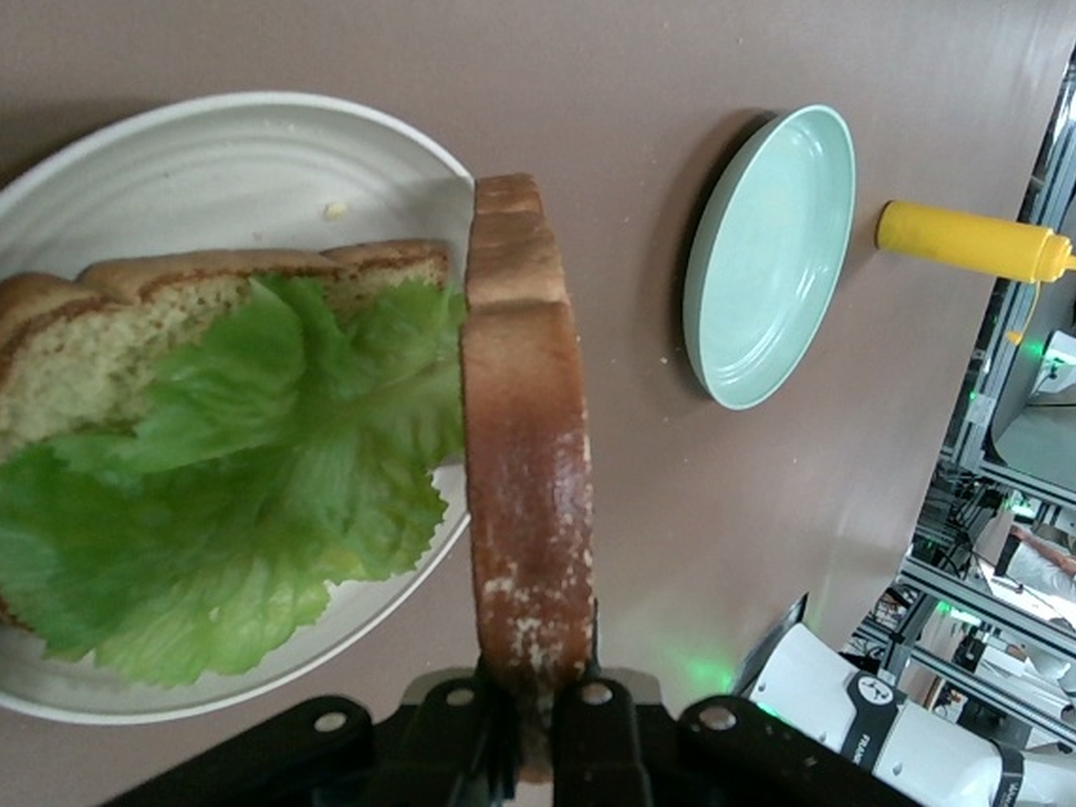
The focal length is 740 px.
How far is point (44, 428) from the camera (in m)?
0.178
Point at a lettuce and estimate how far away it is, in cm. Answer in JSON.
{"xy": [165, 547], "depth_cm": 20.1}
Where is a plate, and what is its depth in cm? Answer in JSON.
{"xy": [770, 239], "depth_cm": 50.4}
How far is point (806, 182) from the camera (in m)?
0.508
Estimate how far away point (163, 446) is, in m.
0.193
